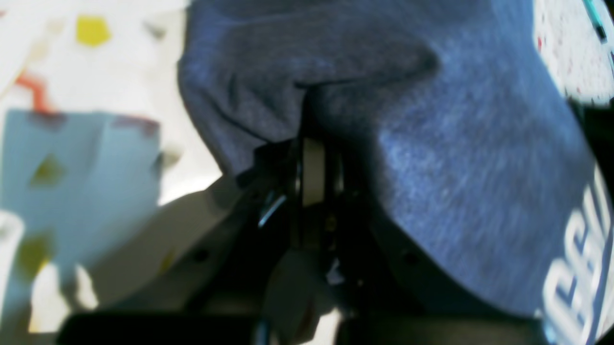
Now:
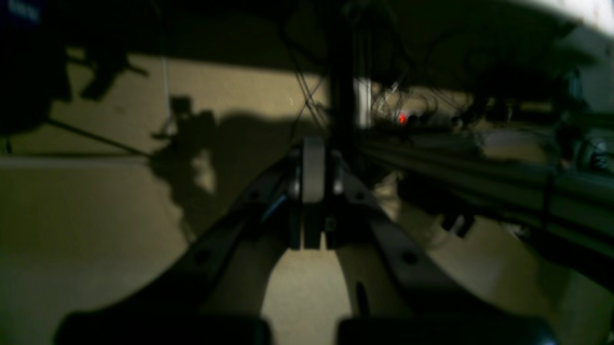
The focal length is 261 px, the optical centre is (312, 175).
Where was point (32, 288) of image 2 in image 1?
out of view
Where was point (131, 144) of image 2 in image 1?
out of view
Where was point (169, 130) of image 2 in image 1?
out of view
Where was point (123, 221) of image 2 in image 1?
out of view
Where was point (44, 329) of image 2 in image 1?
out of view
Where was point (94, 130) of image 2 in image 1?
out of view
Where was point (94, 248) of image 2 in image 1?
out of view
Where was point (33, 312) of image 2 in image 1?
out of view
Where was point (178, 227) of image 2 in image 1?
out of view
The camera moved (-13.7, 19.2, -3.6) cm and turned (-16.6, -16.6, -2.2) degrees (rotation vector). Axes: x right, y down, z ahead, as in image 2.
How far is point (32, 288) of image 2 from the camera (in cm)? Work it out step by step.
In image 1: out of view, so can't triangulate
Depth by eye ~ 67.9 cm
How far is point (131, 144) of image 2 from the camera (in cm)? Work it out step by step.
In image 1: out of view, so can't triangulate
Depth by eye ~ 65.9 cm
